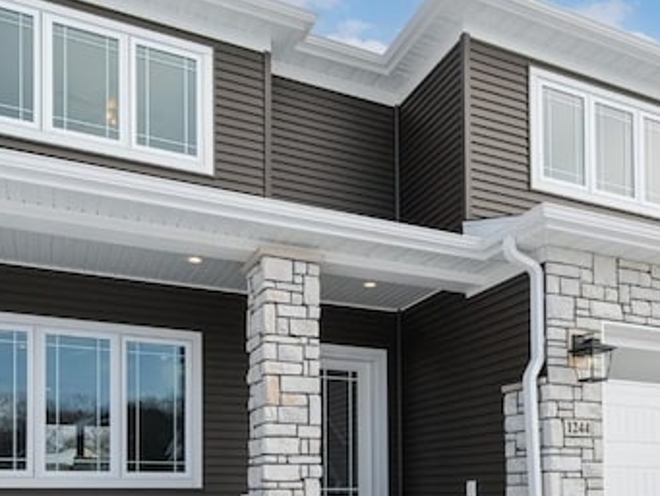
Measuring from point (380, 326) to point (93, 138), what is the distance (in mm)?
3576

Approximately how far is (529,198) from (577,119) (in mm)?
1215

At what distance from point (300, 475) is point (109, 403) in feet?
7.72

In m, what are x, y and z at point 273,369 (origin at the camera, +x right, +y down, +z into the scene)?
(-0.46, 1.00, 7.69)

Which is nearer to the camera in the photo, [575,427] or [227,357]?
[575,427]

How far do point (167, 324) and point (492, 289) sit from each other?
10.6ft

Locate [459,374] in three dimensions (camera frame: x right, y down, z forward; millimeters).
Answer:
(1294, 1267, 9118)

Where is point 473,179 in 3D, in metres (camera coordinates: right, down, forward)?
(1.44, -0.69, 9.26)

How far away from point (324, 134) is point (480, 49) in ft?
6.56

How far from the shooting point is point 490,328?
342 inches

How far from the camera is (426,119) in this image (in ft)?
33.6

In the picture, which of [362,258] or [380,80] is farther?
[380,80]

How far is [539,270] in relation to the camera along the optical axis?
7.88m

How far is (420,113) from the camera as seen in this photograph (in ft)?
34.1

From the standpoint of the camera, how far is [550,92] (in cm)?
991

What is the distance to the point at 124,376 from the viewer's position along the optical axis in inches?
360

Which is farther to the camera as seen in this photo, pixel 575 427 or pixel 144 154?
pixel 144 154

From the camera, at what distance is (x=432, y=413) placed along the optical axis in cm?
961

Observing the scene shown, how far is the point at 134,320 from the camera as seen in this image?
30.2 feet

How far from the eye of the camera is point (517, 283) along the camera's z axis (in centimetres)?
829

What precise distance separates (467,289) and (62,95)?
419 cm
